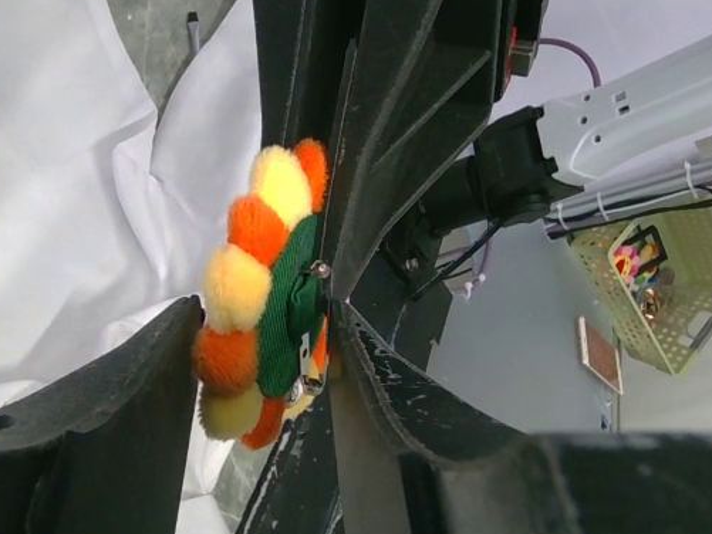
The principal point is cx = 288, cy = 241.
Determine the 3D coordinates of the fuzzy orange-and-yellow flower brooch in the camera frame, defined as x right, y down, z forward, and express them in cm.
=> (-0.5, 2.0, 12.1)
